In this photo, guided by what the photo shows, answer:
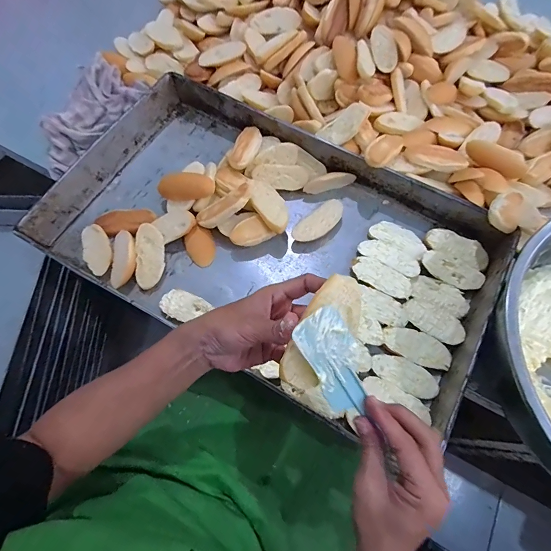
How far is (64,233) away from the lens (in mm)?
538

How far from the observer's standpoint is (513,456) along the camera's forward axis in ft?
1.962

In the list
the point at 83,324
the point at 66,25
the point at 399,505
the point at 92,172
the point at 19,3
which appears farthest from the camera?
the point at 66,25

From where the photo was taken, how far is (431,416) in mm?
397

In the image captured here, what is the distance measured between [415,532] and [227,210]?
413 mm

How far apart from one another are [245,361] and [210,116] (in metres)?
0.498

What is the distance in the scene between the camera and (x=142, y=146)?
59.4cm

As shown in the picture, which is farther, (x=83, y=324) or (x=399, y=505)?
(x=83, y=324)

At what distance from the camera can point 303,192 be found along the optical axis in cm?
54.5

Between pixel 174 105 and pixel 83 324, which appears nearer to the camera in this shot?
pixel 174 105

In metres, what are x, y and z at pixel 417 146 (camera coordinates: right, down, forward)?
(0.224, -0.204, 0.520)

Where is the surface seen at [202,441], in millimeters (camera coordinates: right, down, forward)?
(-91, 211, 418)

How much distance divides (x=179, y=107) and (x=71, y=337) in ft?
1.817

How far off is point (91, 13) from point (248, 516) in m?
1.392

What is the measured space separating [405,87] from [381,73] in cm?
5.5

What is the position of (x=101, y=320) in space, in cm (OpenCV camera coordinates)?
(-45.8, 12.1, 88.8)

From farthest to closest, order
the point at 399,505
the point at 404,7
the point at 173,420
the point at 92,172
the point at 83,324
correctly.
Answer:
the point at 83,324 → the point at 404,7 → the point at 92,172 → the point at 173,420 → the point at 399,505

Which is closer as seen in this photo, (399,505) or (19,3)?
(399,505)

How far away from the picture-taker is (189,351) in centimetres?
29.9

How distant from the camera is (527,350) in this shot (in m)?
0.370

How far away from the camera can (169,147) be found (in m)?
0.597

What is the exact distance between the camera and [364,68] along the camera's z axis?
565mm

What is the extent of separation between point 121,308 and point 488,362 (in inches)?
34.05
